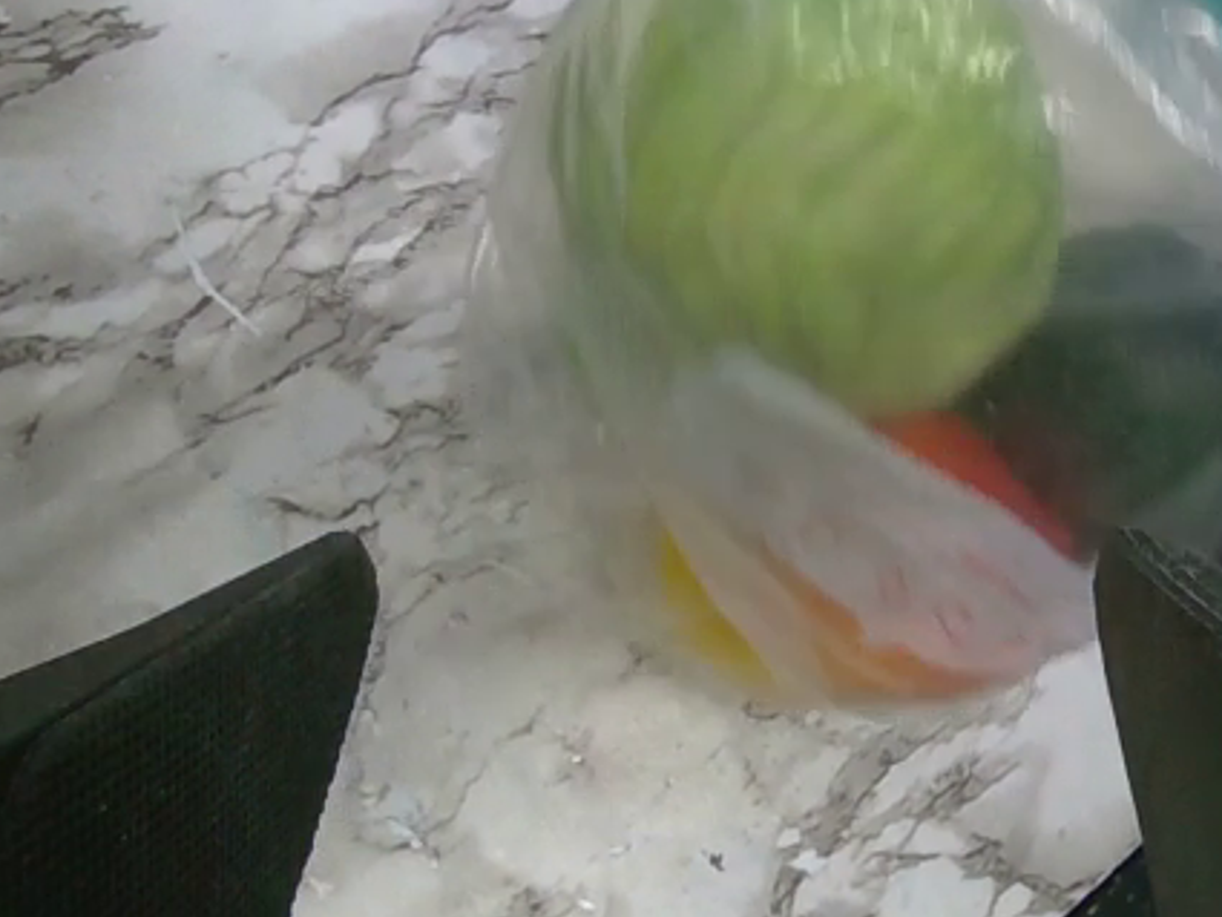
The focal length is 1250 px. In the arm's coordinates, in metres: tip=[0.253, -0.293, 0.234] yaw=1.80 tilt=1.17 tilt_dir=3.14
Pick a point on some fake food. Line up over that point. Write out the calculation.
Fake food: pixel (832, 162)
Spot straight below the gripper: (371, 637)
Gap right in the picture: about 0.013 m
Gap up in the picture: about 0.052 m
Picture right, in the arm's axes = (cos(yaw), sin(yaw)) = (cos(1.80), sin(1.80)) = (-0.227, 0.974)
Picture up, in the arm's axes = (-sin(yaw), cos(yaw)) = (-0.974, -0.227)
Move = gap right * picture right + gap up * picture up = 0.013 * (-0.227, 0.974) + 0.052 * (-0.974, -0.227) = (-0.054, 0.001) m
Goal = tip + move = (0.253, -0.293) + (-0.054, 0.001) = (0.199, -0.292) m
Distance to move = sqrt((-0.054)^2 + 0.001^2) = 0.054 m
Lined up already (within 0.02 m)? 0.054 >= 0.02, so no
